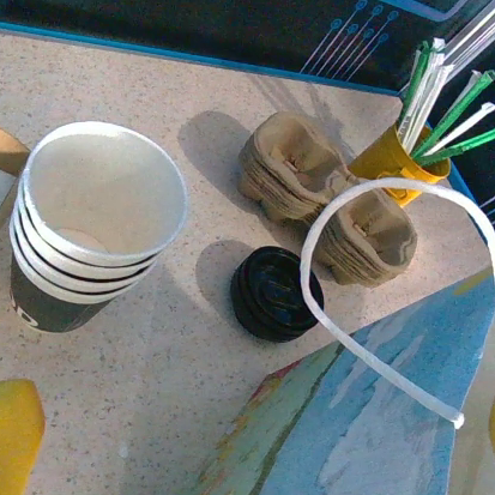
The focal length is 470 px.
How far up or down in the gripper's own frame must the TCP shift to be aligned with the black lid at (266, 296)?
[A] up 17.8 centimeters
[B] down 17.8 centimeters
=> [B]
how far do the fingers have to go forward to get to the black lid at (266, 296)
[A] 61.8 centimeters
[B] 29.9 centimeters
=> [B]
